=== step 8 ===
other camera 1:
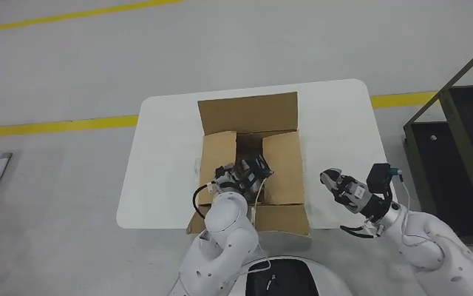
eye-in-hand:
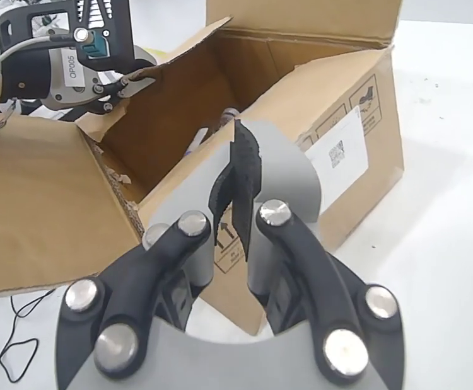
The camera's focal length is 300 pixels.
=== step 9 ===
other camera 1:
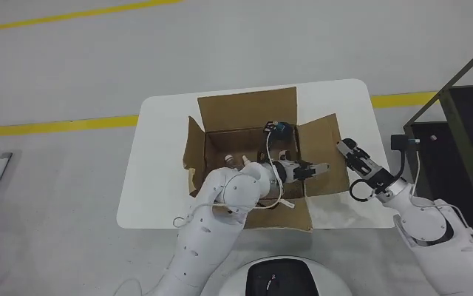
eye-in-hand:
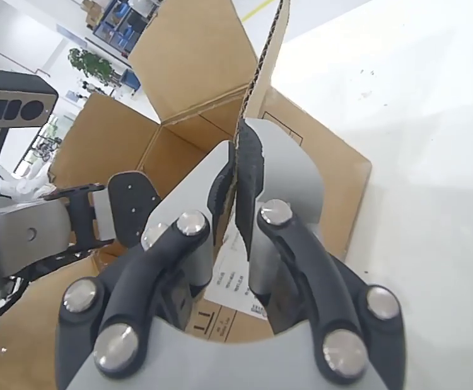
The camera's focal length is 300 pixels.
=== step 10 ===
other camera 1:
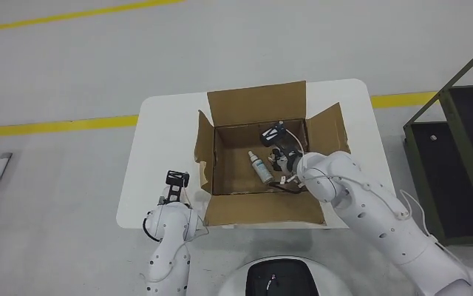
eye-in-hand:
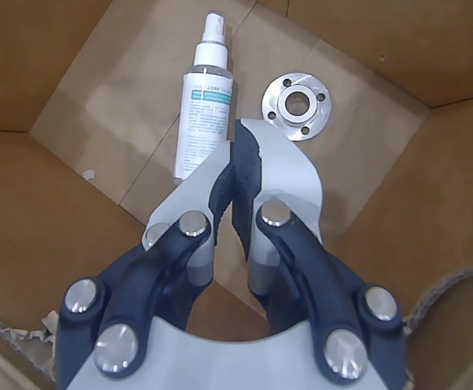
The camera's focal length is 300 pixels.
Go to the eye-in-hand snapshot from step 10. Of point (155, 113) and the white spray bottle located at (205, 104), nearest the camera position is the white spray bottle located at (205, 104).
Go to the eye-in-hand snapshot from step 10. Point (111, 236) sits 24cm from the camera.
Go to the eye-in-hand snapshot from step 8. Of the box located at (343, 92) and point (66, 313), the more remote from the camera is the box located at (343, 92).
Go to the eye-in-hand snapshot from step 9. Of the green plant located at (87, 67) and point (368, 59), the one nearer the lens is point (368, 59).
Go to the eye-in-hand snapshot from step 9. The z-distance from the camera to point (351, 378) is 6cm.
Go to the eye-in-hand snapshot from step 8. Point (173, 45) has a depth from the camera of 277cm.
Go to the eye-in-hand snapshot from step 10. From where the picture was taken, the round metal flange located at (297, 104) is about 25cm away.
